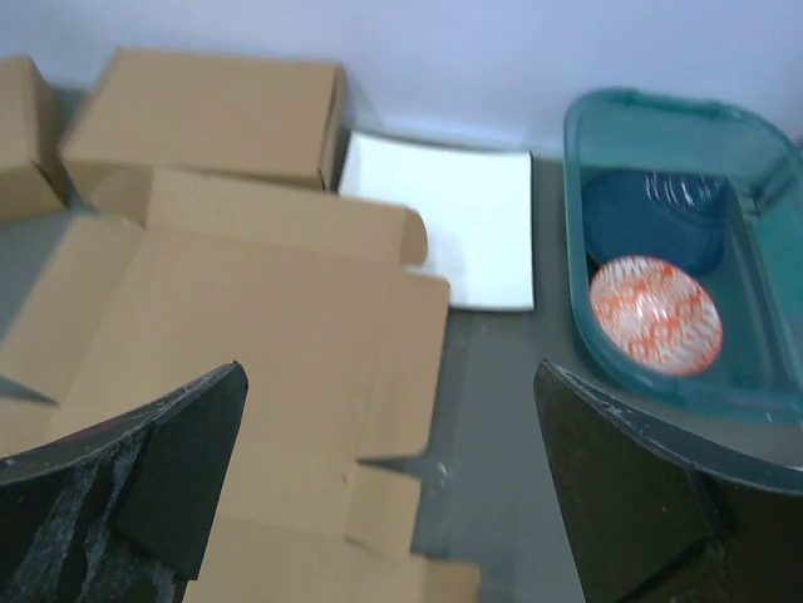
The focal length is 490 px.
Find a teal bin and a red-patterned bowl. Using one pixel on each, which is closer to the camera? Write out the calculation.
Teal bin: pixel (617, 128), depth ≈ 56.8 cm
Red-patterned bowl: pixel (654, 310), depth ≈ 47.2 cm
Comparison: 47.2 < 56.8
Answer: red-patterned bowl
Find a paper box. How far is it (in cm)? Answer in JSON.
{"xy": [31, 172], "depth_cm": 47.6}
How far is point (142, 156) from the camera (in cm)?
48.5
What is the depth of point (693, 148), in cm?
57.6
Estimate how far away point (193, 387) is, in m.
0.12
